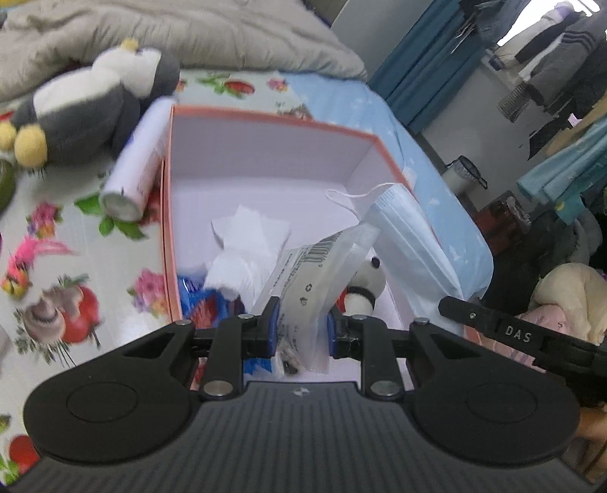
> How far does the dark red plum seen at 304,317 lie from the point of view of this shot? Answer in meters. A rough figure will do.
Not in frame
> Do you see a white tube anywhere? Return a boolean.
True
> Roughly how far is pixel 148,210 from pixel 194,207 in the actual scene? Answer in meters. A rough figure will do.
Approximately 0.06 m
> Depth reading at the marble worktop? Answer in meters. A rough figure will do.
Marble worktop not visible
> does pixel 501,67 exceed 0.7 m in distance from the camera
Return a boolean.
True
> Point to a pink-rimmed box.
265,117
